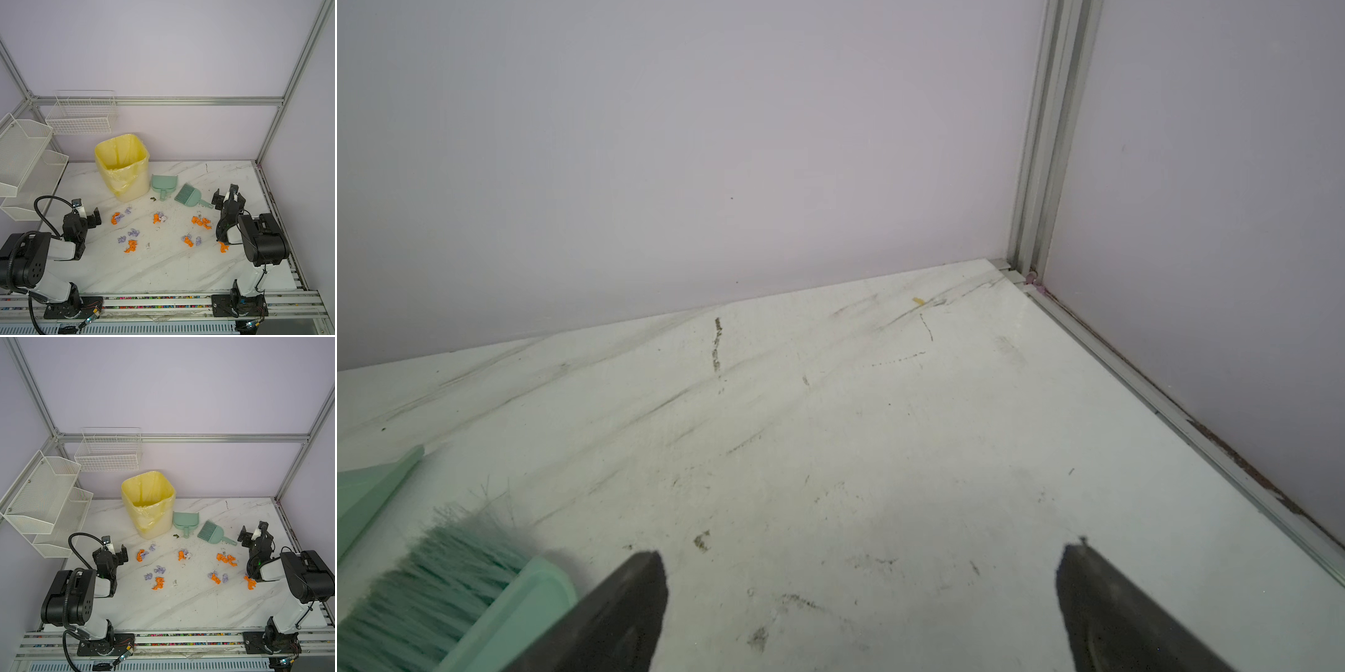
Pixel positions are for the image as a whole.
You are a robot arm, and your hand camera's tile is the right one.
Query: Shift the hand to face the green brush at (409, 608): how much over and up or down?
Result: To point right at the green brush at (409, 608), I need to shift 201 millimeters left and 103 millimeters down.
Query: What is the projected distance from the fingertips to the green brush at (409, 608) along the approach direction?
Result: Looking down the gripper's axis, the fingertips are behind the green brush at (409, 608) by 57 millimeters.
